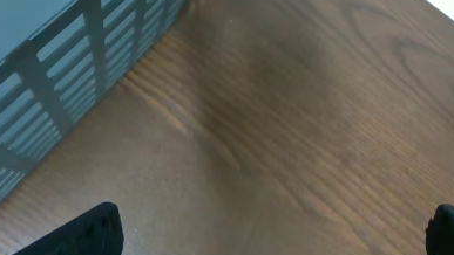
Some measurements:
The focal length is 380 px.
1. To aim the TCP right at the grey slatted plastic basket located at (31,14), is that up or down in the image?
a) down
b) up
b) up
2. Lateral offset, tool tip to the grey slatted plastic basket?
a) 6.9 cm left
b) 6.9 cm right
a) 6.9 cm left
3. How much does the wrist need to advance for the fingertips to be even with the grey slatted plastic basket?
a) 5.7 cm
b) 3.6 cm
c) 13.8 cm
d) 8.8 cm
b) 3.6 cm
